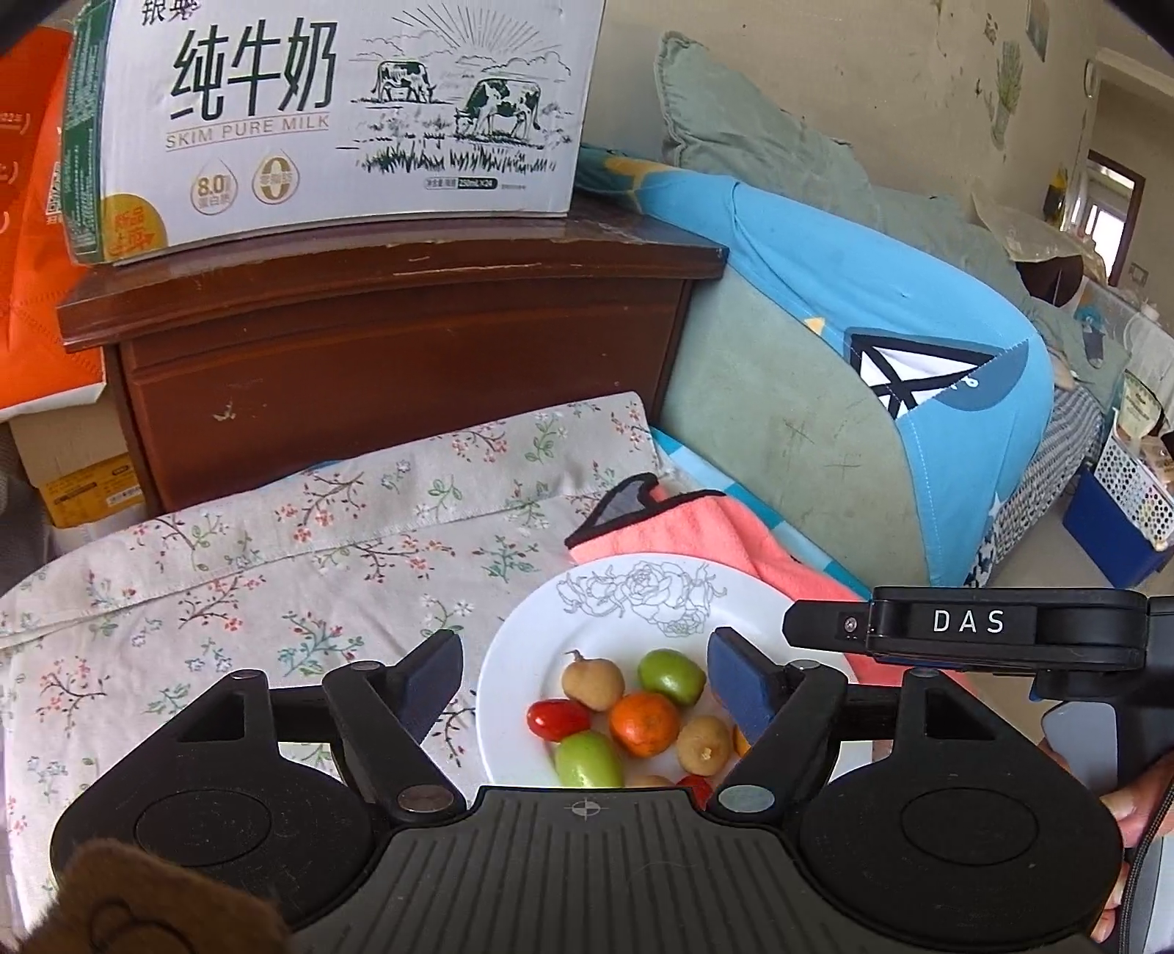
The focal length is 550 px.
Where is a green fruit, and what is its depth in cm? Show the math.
Pixel: (670, 674)
Edges: (640, 660), (702, 689)
Span in the image = sqrt((702 - 640)^2 + (689 - 660)^2) = 68 px
Real span ≈ 3.3 cm
Depth = focal length * real span / span in the image = 550 * 3.3 / 68 = 26.7 cm
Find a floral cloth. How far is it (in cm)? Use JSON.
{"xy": [315, 571], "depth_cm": 30.1}
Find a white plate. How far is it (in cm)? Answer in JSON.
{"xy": [621, 607], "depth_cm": 30.2}
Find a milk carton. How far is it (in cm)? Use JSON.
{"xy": [213, 120], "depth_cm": 20.3}
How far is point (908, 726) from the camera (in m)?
0.07
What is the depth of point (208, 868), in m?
0.04
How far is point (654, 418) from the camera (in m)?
0.53
